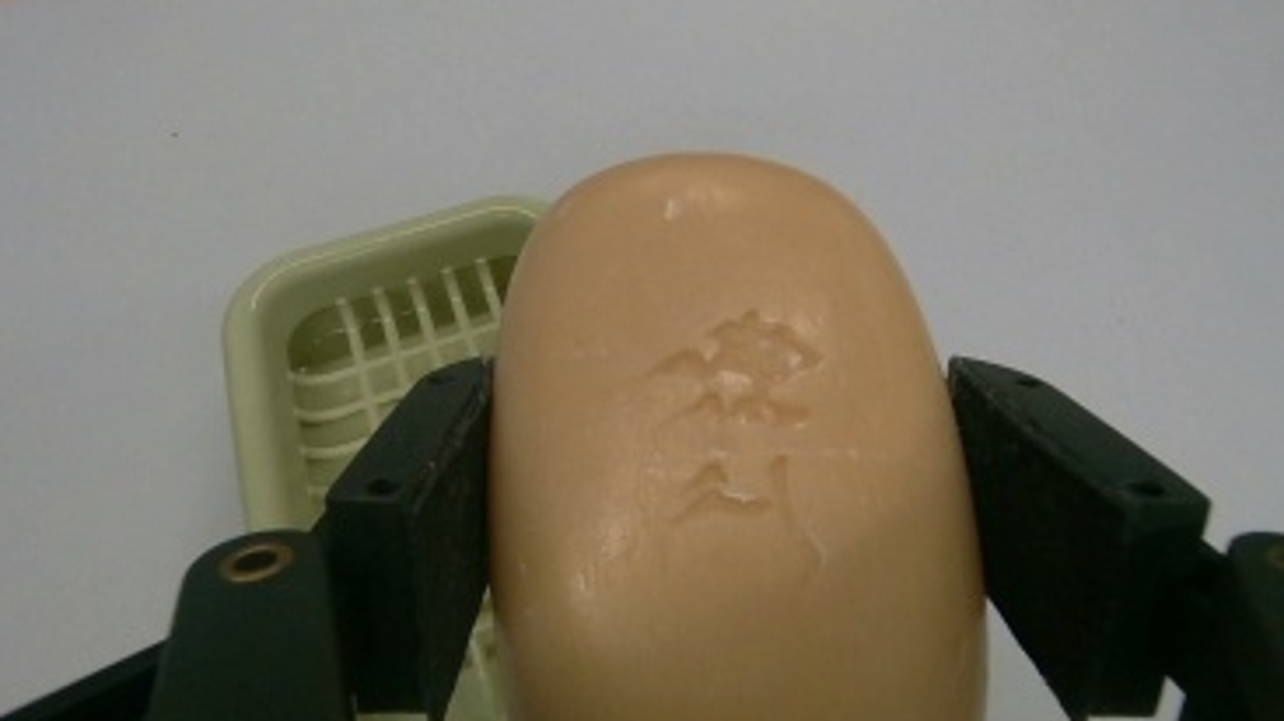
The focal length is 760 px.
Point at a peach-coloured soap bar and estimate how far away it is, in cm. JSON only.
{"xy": [732, 547], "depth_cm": 7.2}
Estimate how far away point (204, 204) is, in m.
0.226
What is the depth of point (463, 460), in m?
0.079
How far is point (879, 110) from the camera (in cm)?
25.0
